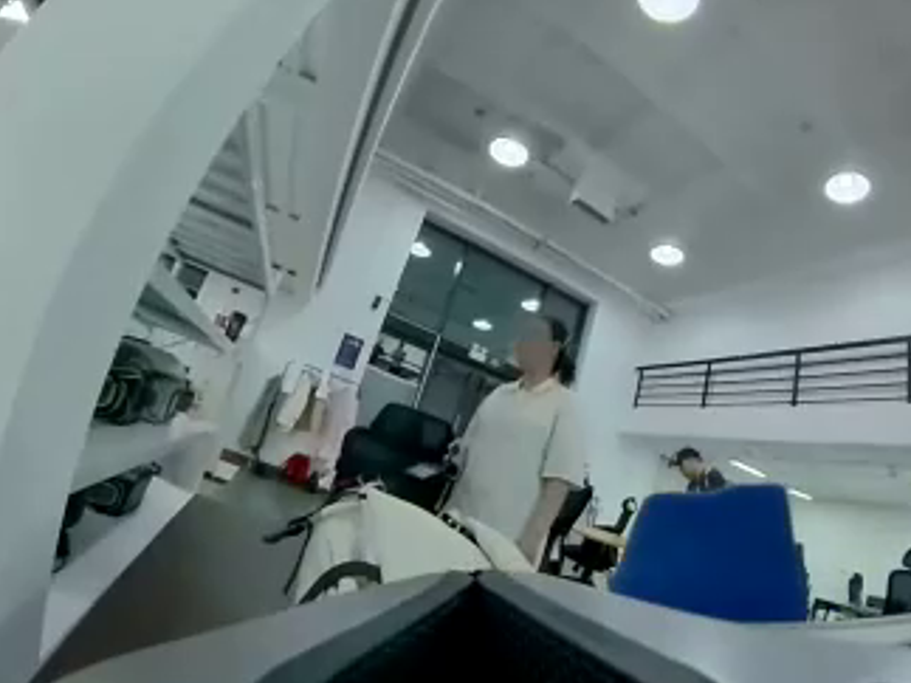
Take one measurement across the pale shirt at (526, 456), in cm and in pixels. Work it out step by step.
Actual size ≈ 47.4 cm
Edges: (468, 427), (581, 484)
Size in pixels = √((581 - 468)² + (484 - 427)²) = 127 px
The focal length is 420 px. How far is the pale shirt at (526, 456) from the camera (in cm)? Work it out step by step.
Distance from the camera = focal length · actual size / size in pixels = 420 · 47.4 / 127 = 156.8 cm
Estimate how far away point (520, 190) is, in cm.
654.2
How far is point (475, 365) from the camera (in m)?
6.684
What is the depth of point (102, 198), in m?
0.319
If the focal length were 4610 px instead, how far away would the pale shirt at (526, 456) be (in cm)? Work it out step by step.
Distance from the camera = focal length · actual size / size in pixels = 4610 · 47.4 / 127 = 1720.6 cm
